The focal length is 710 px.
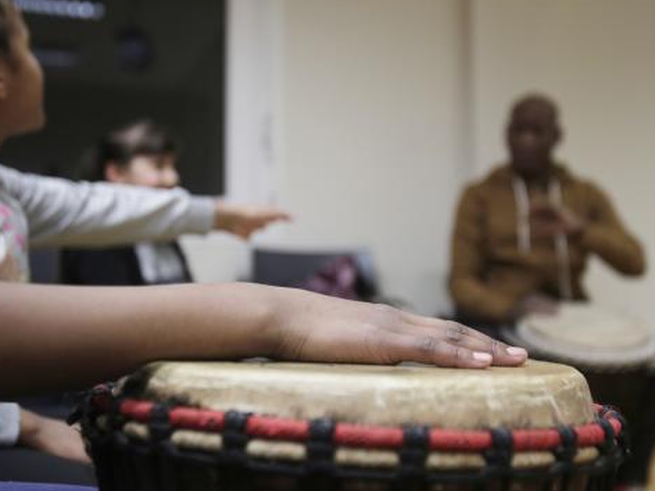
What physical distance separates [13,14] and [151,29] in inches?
80.6

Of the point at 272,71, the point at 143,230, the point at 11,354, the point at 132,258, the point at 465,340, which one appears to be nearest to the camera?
the point at 11,354

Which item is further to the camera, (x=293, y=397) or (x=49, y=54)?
(x=49, y=54)

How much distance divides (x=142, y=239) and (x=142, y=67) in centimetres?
179

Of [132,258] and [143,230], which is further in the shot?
[132,258]

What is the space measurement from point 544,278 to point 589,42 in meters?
1.20

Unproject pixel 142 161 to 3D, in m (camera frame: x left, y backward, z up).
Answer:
(0.56, -2.19, 0.26)

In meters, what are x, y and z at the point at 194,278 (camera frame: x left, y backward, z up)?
(0.46, -2.47, -0.11)

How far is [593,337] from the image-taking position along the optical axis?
179 cm

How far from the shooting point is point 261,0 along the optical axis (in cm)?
278

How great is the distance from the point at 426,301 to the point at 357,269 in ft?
1.59

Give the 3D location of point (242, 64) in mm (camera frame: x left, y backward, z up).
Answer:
(330, -2783, 700)

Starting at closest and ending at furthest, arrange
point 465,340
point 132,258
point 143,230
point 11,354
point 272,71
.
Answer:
point 11,354 → point 465,340 → point 143,230 → point 132,258 → point 272,71

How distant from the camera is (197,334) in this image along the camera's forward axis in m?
0.55

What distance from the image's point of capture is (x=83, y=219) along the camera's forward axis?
48.6 inches

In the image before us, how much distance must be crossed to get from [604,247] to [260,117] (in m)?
1.35

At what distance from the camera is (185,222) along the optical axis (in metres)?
1.36

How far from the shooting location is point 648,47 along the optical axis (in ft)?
9.99

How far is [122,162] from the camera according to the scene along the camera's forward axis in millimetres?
2201

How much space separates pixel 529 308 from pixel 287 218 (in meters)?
0.89

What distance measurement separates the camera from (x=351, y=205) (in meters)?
2.75

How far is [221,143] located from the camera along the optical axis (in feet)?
9.18

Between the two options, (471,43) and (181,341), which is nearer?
(181,341)
